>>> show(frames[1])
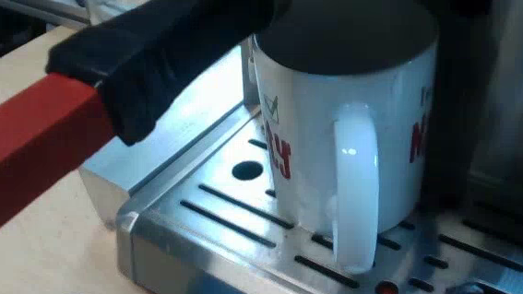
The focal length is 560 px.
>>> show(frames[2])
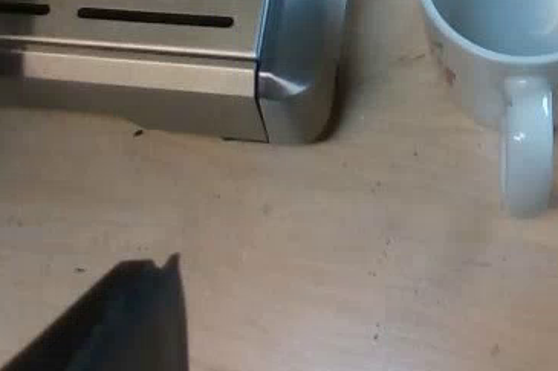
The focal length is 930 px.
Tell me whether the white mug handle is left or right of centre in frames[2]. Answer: right
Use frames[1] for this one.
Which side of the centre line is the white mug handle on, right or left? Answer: right
